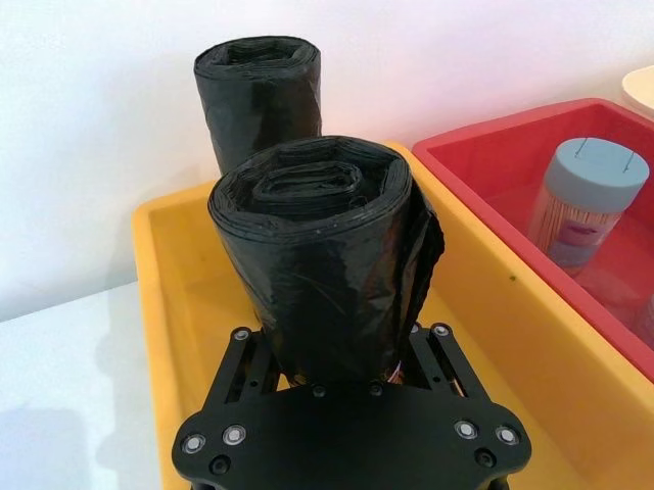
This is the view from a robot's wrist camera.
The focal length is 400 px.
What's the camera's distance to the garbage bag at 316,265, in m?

It's roughly 0.089 meters from the lens.

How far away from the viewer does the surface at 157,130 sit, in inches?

The surface at 157,130 sits about 9.0 inches away.

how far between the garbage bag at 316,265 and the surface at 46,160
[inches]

I get 8.1 inches.

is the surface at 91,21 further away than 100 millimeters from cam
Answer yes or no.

Yes

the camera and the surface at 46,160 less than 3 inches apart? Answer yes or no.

No

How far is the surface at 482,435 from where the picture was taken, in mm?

Roughly 96 millimeters from the viewpoint.

